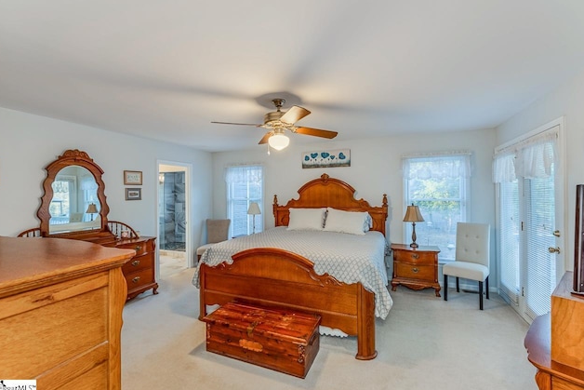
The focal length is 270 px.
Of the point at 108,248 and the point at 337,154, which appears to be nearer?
the point at 108,248

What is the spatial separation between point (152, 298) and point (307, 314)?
2484 millimetres

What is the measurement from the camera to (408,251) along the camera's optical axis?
3943mm

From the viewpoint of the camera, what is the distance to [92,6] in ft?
4.44

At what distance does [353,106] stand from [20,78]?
116 inches

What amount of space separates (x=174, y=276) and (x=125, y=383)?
2932mm

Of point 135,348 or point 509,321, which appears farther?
point 509,321

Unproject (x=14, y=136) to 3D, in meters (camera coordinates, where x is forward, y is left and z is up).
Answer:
(2.96, 3.05, 0.64)

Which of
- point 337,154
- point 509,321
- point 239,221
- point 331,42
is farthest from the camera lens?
point 239,221

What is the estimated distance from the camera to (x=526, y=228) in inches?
118

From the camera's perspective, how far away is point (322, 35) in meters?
1.63

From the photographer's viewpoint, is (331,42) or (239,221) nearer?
(331,42)

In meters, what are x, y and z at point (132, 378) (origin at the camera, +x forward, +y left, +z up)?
(2.16, 1.27, -1.46)

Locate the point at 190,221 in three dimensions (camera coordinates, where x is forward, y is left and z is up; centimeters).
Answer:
(539, 203, -54)

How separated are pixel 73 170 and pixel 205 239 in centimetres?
275

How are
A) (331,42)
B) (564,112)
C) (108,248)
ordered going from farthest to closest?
(564,112)
(331,42)
(108,248)

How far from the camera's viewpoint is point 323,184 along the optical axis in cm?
489

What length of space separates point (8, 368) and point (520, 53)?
116 inches

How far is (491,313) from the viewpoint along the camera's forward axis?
327cm

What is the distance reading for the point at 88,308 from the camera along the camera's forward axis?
0.89 m

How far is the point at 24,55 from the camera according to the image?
1797 millimetres

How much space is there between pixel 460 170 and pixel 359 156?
1541 mm

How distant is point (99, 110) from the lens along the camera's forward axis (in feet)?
9.73
